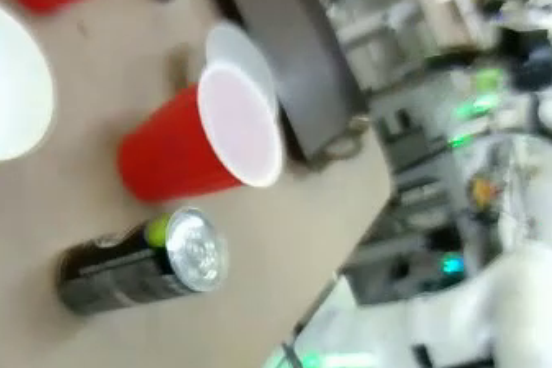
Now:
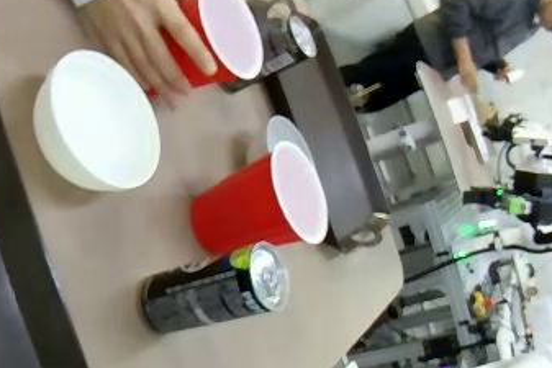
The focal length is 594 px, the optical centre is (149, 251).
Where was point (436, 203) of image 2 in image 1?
[427, 87]
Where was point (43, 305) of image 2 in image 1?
out of view
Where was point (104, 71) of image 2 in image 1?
out of view
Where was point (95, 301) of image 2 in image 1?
out of view
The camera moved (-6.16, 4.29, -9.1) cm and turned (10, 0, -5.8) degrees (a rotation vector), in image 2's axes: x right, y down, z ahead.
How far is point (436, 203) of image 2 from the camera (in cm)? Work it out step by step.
Same point in image 1: (427, 87)
Lens distortion: too large to triangulate
Depth by eye ≈ 242.4 cm
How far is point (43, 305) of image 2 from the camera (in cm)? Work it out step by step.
Same point in image 1: out of view, so can't triangulate
Depth by eye ≈ 39.4 cm
